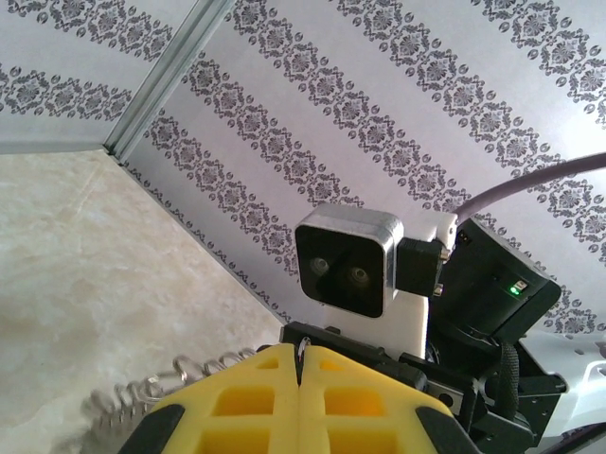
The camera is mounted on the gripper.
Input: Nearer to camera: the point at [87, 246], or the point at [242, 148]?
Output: The point at [87, 246].
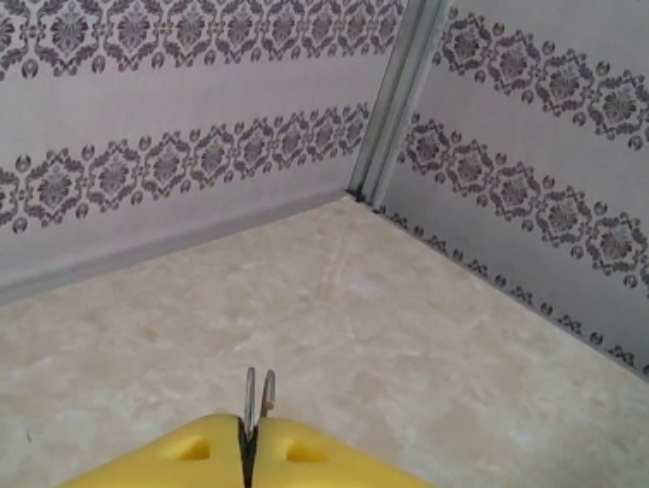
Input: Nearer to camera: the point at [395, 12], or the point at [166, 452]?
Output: The point at [166, 452].
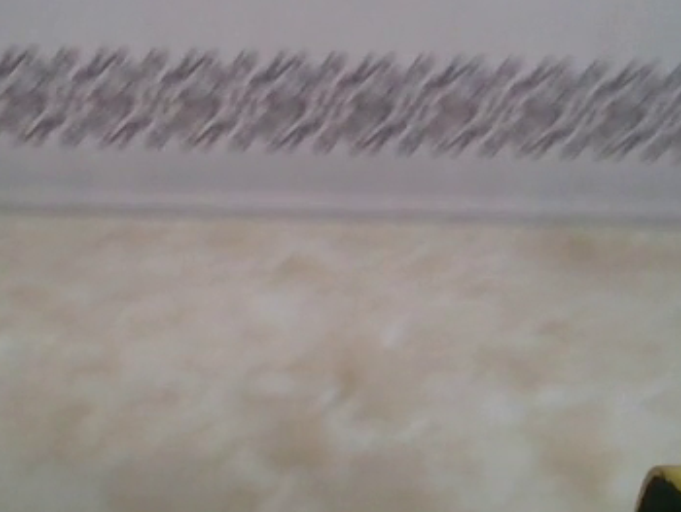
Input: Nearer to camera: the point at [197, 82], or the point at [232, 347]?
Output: The point at [232, 347].
